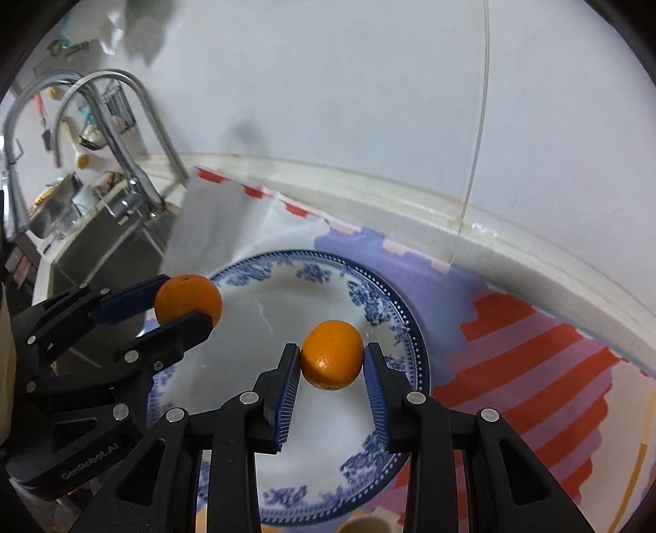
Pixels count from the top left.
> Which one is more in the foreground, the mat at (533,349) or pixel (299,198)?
The mat at (533,349) is closer to the camera.
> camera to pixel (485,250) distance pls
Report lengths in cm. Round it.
It's about 17 cm away.
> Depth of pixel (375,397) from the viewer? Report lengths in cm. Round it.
9 cm from the camera.
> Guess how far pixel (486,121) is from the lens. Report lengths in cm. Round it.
About 11 cm from the camera.
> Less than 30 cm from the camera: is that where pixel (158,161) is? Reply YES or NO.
NO
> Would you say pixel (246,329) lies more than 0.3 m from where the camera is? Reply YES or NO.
NO
